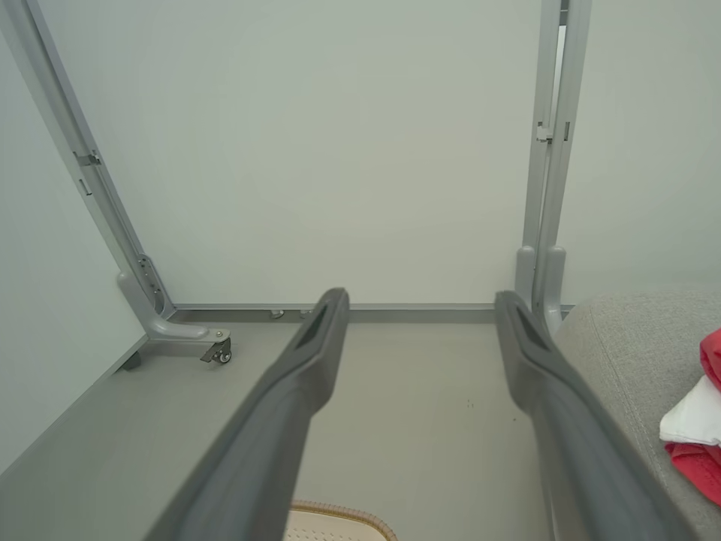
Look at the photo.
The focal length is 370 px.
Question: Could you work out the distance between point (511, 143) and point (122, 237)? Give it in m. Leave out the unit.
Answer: 0.913

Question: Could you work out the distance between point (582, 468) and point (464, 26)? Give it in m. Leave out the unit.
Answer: 0.740

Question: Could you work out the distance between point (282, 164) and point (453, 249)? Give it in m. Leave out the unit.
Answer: 0.424

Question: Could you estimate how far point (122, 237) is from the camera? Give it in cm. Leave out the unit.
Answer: 94.4

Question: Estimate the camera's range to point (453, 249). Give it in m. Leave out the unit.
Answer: 0.836

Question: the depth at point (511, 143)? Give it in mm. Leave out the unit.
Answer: 696

